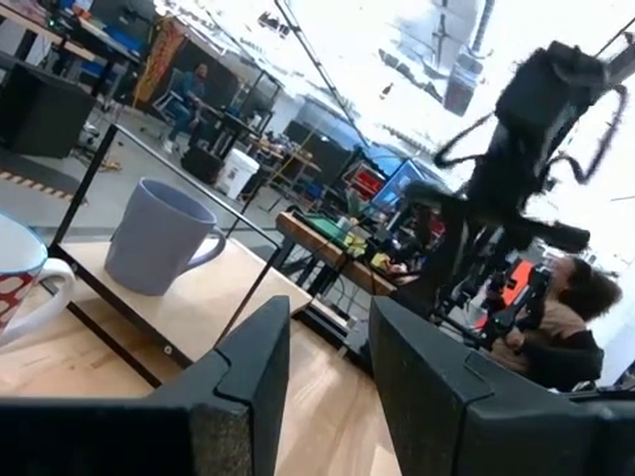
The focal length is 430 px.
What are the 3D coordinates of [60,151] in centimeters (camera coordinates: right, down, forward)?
(-200.5, -67.5, 322.6)

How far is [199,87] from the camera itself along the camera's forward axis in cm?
448.6

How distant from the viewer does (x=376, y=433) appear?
0.566 metres

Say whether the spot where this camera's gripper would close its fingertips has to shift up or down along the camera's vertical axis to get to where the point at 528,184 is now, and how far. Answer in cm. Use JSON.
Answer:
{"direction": "up", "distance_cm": 7.2}

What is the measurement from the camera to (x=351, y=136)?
464.1cm

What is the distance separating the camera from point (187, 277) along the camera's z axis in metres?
0.532

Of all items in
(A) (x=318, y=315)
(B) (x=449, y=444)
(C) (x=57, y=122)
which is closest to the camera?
(B) (x=449, y=444)

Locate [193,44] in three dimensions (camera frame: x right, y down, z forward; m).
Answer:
(-1.299, -2.029, 4.426)

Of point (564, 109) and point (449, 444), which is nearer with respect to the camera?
point (449, 444)

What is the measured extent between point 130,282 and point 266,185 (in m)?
4.242

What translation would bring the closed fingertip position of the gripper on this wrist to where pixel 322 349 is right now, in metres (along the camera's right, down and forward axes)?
(0.002, 0.165, 0.600)

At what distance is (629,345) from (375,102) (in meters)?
3.142

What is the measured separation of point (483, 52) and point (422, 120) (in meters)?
0.877

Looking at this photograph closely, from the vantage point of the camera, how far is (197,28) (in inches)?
174.07

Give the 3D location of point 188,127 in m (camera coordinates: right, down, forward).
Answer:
(-1.376, -1.174, 4.499)

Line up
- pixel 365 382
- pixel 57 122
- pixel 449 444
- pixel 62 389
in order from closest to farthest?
pixel 449 444 < pixel 62 389 < pixel 365 382 < pixel 57 122

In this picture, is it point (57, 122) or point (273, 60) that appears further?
point (273, 60)

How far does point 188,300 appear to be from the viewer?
1.563 ft

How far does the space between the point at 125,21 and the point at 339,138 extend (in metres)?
2.324

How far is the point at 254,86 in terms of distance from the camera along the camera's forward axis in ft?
14.936

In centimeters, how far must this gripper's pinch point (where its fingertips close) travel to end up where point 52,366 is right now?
32.7

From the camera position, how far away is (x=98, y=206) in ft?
6.108

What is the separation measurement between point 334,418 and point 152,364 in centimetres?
24.3

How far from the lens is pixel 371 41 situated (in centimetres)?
449.8

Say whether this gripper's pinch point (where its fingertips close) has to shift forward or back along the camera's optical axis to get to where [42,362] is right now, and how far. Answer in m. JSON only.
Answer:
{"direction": "forward", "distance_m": 0.223}

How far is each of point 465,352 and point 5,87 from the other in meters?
3.752
